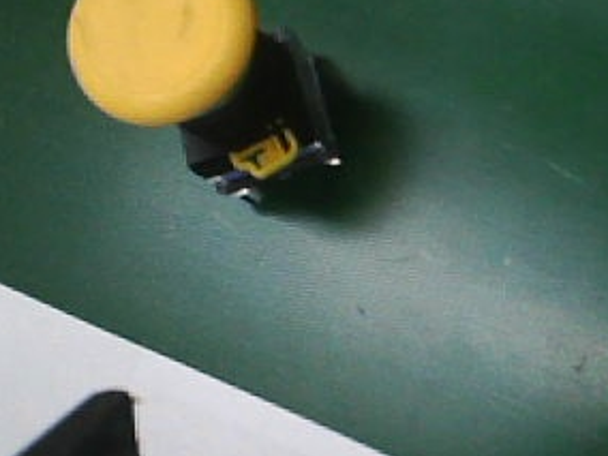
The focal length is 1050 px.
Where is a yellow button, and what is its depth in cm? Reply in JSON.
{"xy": [163, 20], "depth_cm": 19.4}
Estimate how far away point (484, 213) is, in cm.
26.2
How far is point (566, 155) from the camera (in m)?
0.263
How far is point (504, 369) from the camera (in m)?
0.253
